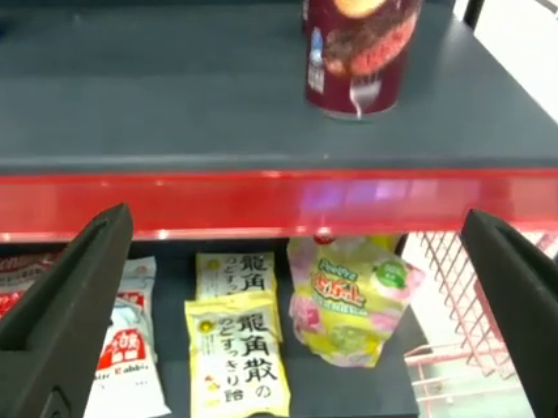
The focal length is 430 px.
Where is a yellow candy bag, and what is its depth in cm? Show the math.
Position in the image: (238, 376)
Edges: (191, 365), (278, 353)
Apparent size = √((278 − 191)² + (365 − 353)²) = 88 px
Actual size ≈ 11.4 cm
Depth = focal length × actual size / apparent size = 430 × 11.4 / 88 = 55.7 cm
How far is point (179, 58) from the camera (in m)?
0.35
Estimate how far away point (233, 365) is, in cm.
55.6
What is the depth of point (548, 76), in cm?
239.0
